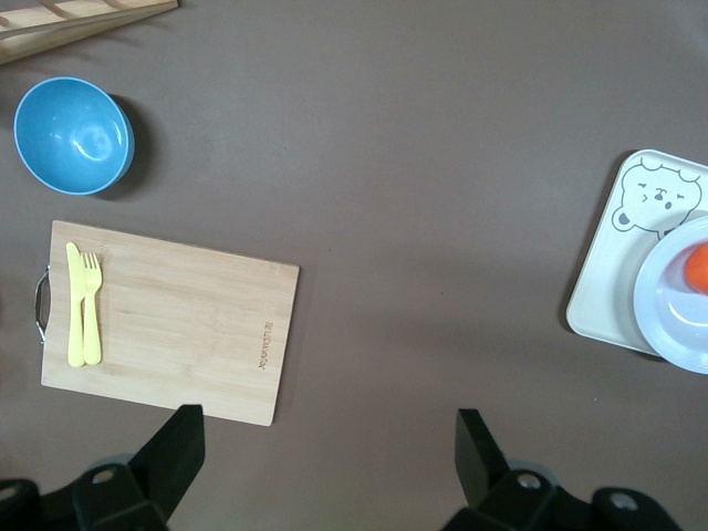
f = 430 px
> How much is the distance from point x=154, y=374 to point x=340, y=468 in centimeters?
30.6 cm
> From the camera's point of view, which is nearer: point x=340, y=468 or point x=476, y=38?
point x=476, y=38
> Is point x=154, y=374 nearer than 100 cm to the camera or not?
yes
> More than 32 cm between the camera and point x=541, y=392?
yes
> How far from the camera would you say point x=534, y=276 is in centimeters?
60.2 cm
> Check whether the distance from the camera to point x=615, y=222 exceeds 30 cm.
yes
> distance camera point x=620, y=137
Measure in centimeters.
57.2 cm
